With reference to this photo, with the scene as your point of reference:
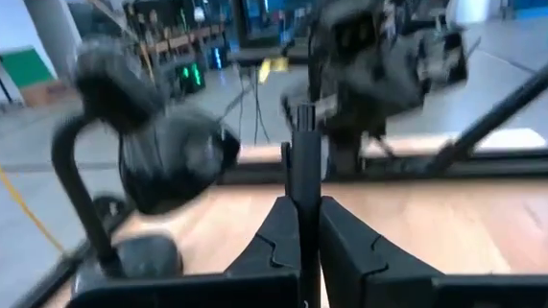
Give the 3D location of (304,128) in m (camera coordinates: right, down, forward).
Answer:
(0.010, -0.009, 0.104)

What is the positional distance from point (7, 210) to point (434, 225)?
305.1 cm

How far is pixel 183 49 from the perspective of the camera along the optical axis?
4.545 metres

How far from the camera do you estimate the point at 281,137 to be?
2704 mm

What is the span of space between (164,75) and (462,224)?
14.789ft

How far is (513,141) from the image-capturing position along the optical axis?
0.527m

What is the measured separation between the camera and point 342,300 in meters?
0.072

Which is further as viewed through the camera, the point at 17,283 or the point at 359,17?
the point at 17,283

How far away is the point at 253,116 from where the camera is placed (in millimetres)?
3327

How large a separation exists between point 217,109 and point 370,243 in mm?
3730

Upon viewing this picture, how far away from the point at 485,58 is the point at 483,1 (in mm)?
1338

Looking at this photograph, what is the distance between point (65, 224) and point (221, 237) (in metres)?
2.161

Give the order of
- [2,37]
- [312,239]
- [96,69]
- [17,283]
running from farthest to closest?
[2,37] > [17,283] > [96,69] > [312,239]

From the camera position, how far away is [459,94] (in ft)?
9.667

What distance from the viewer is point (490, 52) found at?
12.405 ft

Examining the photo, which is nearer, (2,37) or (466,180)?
(466,180)

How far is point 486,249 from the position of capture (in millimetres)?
349

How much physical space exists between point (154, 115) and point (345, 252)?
0.849ft

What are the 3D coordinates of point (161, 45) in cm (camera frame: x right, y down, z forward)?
(-154.1, -148.8, 427.3)

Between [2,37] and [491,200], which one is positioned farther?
[2,37]

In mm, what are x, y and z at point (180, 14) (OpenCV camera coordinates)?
(-1325, -1980, 4422)

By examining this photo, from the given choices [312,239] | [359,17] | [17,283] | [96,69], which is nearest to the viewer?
[312,239]

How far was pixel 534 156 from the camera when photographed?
1.552 feet
